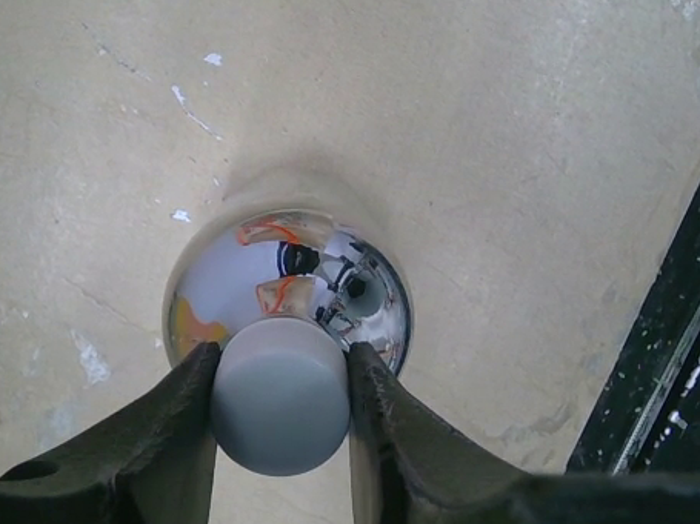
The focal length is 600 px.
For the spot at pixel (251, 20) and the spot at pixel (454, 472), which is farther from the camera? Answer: The spot at pixel (251, 20).
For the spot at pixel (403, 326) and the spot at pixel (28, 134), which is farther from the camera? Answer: The spot at pixel (28, 134).
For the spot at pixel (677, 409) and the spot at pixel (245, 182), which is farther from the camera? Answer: The spot at pixel (677, 409).
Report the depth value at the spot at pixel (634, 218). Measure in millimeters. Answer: 290 millimeters.
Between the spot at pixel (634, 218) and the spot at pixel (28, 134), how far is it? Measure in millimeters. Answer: 283 millimeters.
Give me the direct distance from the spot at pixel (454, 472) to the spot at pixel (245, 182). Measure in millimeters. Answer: 216 millimeters.
